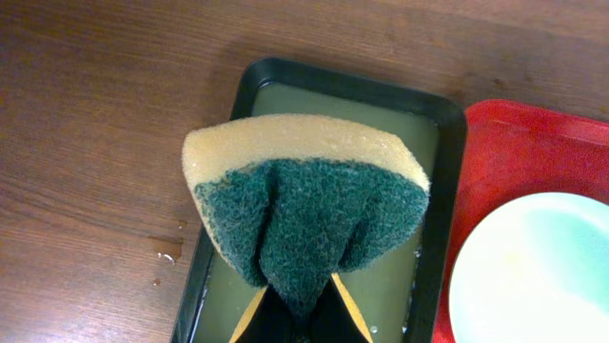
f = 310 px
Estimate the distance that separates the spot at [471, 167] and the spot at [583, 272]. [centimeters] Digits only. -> 13.3
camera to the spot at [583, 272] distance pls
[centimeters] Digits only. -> 27.2
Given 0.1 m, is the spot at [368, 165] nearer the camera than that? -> Yes.
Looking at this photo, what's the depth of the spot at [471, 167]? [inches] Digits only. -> 11.2
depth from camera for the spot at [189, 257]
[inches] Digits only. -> 10.6
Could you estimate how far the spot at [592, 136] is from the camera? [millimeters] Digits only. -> 284
